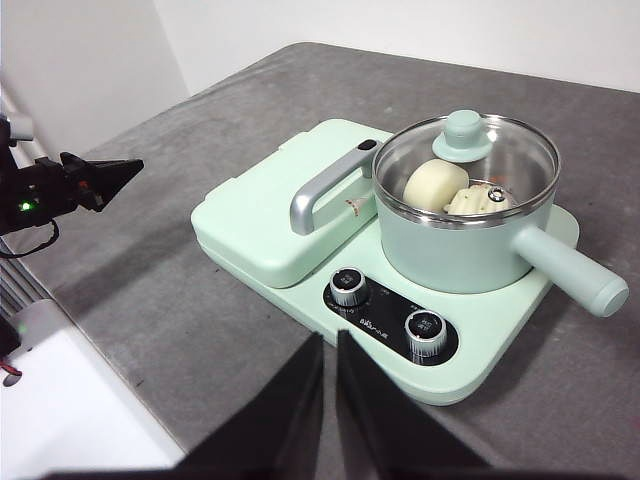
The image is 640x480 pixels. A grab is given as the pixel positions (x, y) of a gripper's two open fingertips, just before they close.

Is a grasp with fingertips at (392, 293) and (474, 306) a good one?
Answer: No

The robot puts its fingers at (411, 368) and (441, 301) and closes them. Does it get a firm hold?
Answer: No

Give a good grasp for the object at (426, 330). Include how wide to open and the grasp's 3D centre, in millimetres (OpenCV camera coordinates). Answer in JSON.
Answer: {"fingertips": [[393, 335], [460, 338]], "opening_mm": 54, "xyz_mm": [81, 82, 373]}

